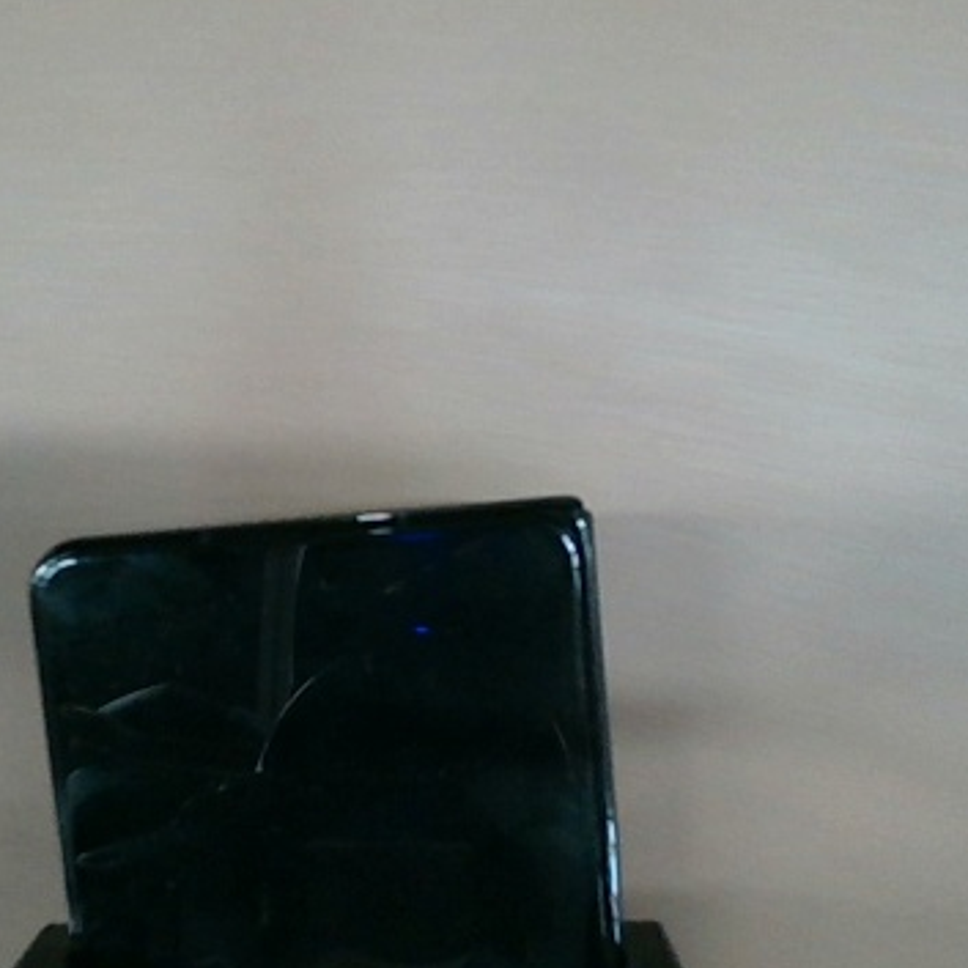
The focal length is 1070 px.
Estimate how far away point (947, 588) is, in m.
0.16
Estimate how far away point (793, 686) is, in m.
0.16
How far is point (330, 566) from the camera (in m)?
0.12
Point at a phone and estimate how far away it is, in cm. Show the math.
Position in the image: (327, 725)
Endpoints: (68, 886), (614, 842)
Apparent span = sqrt((614 - 68)^2 + (886 - 842)^2) = 548 px
Physical span: about 6.7 cm
Depth = focal length * physical span / apparent span = 1070 * 6.7 / 548 = 13.1 cm
